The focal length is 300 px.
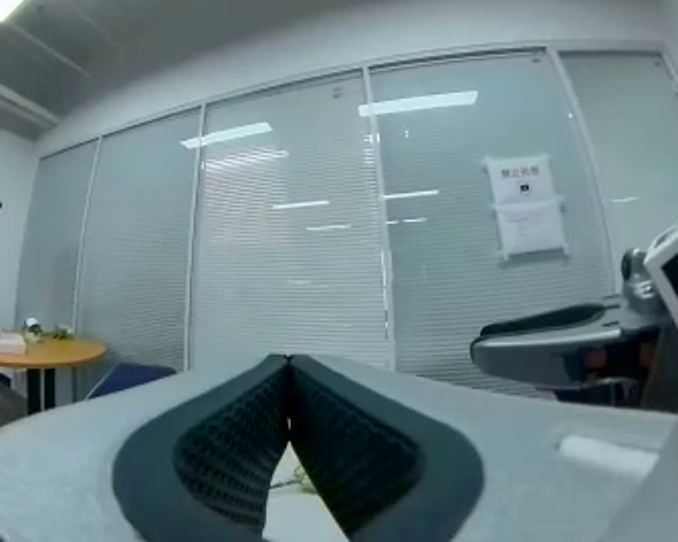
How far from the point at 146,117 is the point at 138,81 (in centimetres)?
50.3

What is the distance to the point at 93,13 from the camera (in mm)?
1606

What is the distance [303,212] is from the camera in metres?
1.539

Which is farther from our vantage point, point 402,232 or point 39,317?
point 39,317

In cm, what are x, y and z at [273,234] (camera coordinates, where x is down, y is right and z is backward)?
(-18.6, -34.1, -155.9)

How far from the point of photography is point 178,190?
1.674 metres

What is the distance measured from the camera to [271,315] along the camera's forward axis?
153.3cm

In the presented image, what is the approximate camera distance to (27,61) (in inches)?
64.93

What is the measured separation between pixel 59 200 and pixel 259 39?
85.84 inches

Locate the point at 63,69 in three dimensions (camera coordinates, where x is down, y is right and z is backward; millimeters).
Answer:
(-2066, -2921, -1970)

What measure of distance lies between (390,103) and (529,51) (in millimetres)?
930

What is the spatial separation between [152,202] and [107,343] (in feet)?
3.321

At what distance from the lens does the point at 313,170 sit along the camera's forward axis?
154.5 cm

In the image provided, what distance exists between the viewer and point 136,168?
5.769 ft

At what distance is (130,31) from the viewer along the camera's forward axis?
1932mm

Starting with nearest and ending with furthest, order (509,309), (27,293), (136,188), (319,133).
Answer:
(509,309) < (319,133) < (136,188) < (27,293)

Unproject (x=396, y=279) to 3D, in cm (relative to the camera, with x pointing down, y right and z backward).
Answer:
(4.0, 26.8, -145.0)

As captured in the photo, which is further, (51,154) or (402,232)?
(51,154)

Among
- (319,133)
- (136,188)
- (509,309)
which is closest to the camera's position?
(509,309)

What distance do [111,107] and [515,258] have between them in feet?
10.058

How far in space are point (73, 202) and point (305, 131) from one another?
201.3 cm

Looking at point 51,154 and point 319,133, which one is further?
point 51,154

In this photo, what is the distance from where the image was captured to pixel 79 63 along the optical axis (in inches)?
81.30
